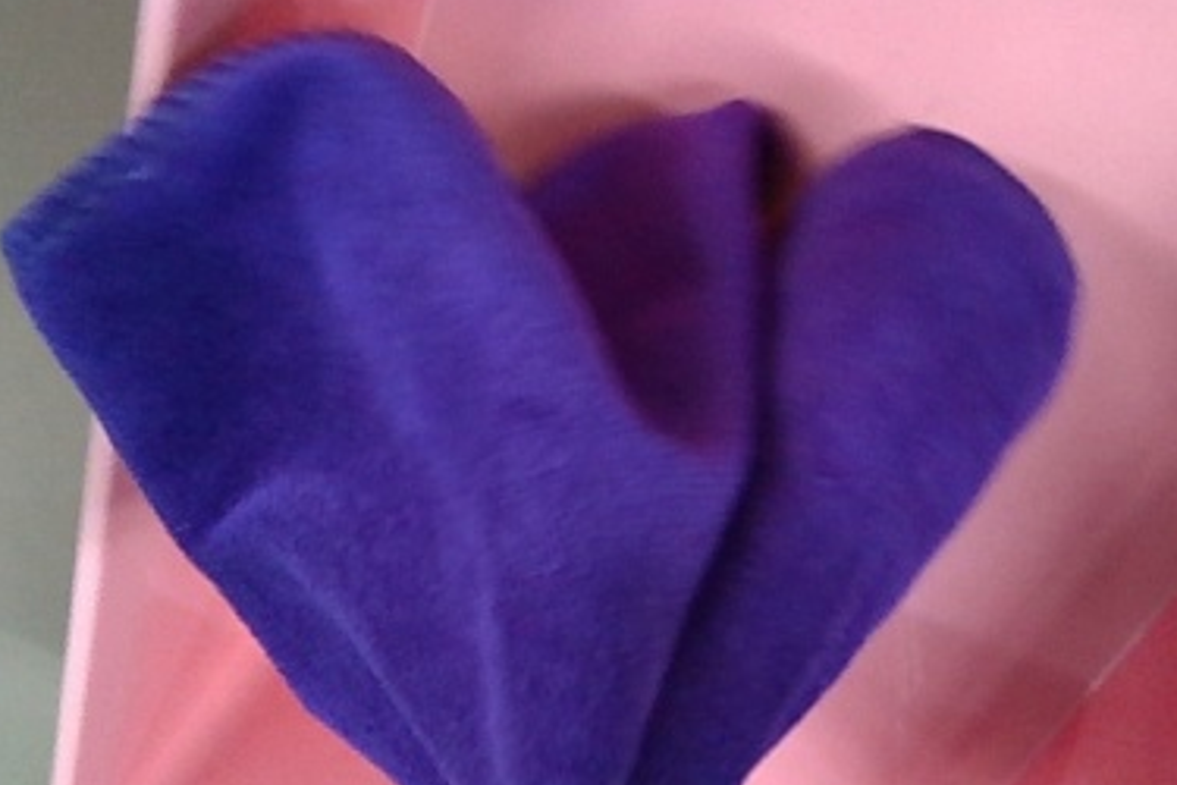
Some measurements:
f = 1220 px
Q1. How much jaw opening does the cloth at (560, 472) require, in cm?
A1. 11.6 cm

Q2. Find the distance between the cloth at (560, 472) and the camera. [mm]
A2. 159 mm

